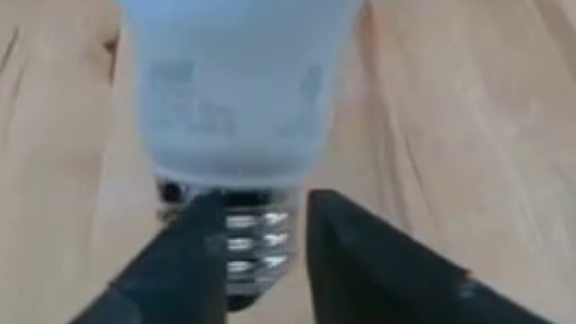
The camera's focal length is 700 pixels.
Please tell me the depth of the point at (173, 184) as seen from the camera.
Approximately 12.2 centimeters.
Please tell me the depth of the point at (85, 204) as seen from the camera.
Approximately 28.1 centimeters.
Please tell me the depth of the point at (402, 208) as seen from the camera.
Approximately 29.4 centimeters.
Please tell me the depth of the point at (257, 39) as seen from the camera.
Approximately 11.0 centimeters.
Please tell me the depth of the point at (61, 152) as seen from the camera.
Approximately 29.7 centimeters.
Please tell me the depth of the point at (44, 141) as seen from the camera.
Approximately 30.0 centimeters.
